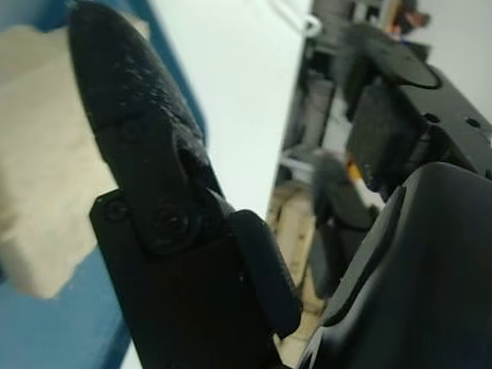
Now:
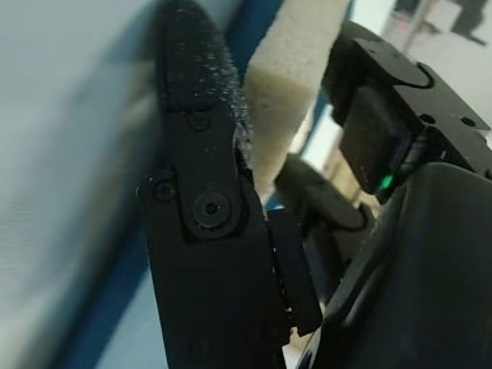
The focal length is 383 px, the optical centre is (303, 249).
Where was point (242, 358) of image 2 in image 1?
on the gripper
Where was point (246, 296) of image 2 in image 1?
moved
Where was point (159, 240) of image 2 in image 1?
on the gripper
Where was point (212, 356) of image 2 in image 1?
on the gripper
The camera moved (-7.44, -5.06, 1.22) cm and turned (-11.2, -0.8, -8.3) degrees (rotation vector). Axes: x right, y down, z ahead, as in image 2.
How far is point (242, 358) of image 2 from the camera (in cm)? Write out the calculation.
Match in image 1: it moves with the camera, so can't triangulate
Estimated depth ≈ 6.8 cm
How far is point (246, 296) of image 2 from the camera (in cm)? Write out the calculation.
Match in image 1: it moved, so can't triangulate
Estimated depth ≈ 7.0 cm
